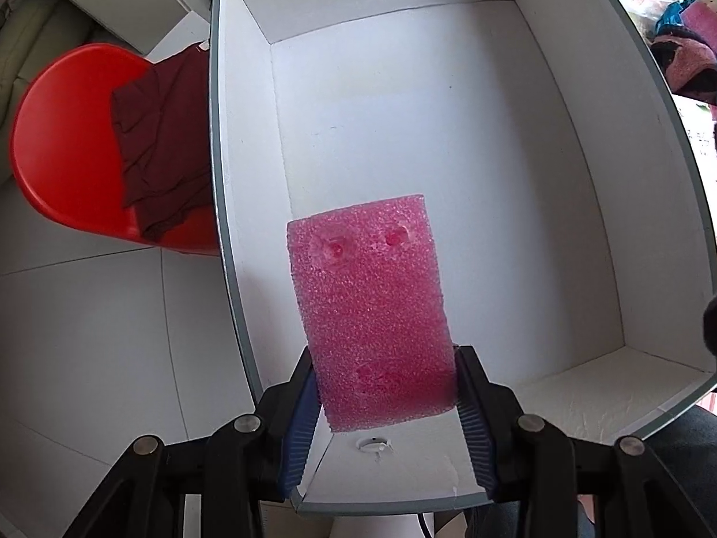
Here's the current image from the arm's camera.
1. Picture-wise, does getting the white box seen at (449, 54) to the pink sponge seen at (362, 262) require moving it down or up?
down
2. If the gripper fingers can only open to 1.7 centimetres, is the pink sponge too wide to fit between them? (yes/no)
Yes
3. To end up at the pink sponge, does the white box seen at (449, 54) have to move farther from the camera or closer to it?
closer
